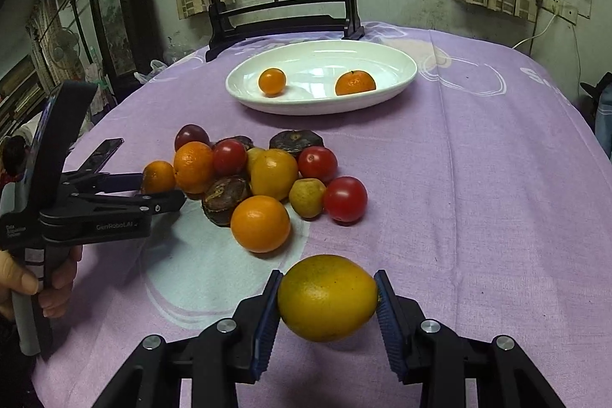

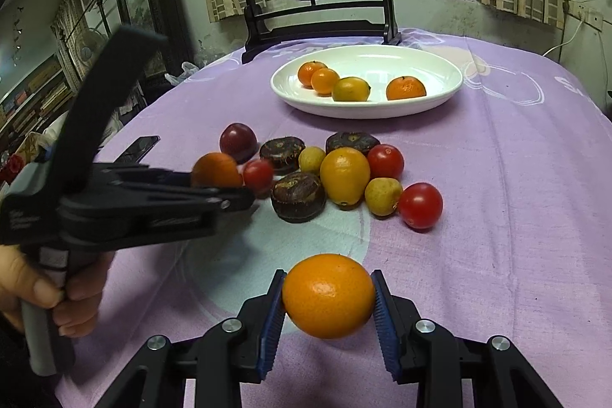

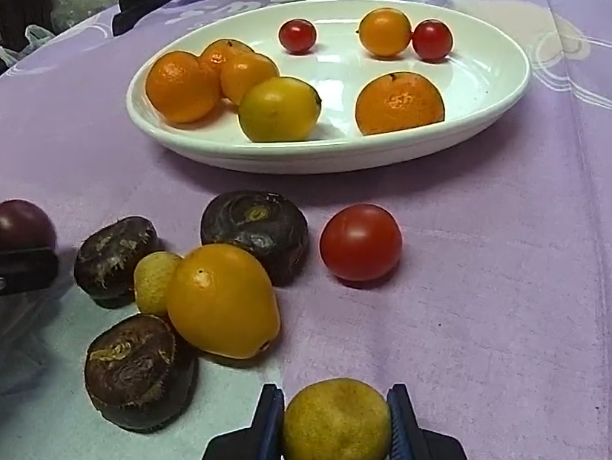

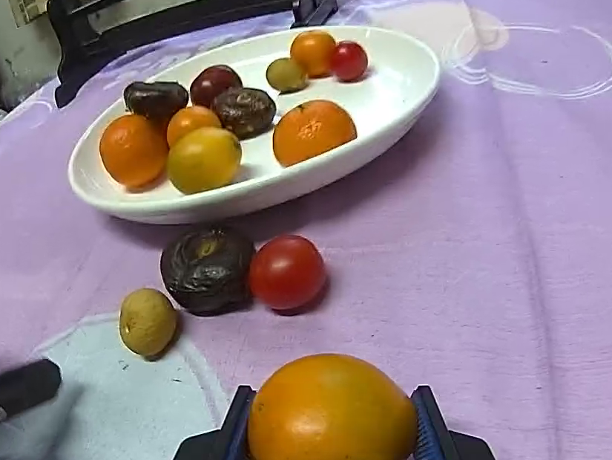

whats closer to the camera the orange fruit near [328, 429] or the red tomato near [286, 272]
the orange fruit
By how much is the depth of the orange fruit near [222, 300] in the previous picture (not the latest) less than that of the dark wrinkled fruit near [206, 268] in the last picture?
46 mm
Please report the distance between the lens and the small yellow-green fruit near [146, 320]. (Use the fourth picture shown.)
around 174 mm
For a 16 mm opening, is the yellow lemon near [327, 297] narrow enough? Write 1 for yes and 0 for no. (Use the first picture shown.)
0
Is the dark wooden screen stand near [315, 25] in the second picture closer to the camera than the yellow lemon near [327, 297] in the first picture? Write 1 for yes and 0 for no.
0
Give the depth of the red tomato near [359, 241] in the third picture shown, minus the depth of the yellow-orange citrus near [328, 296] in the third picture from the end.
74 mm
